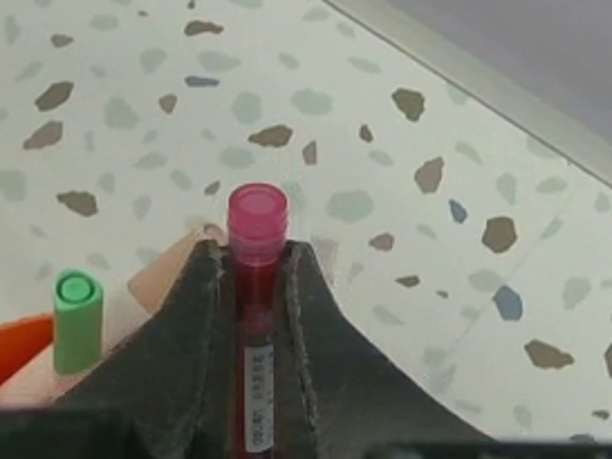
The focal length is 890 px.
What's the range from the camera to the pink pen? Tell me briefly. 134 millimetres or so.
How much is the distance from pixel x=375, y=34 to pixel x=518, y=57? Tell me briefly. Just about 73 millimetres.
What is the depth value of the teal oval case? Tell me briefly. I don't see any teal oval case in this image.
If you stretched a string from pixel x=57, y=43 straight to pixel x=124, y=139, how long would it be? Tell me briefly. Around 68 millimetres, point to point.
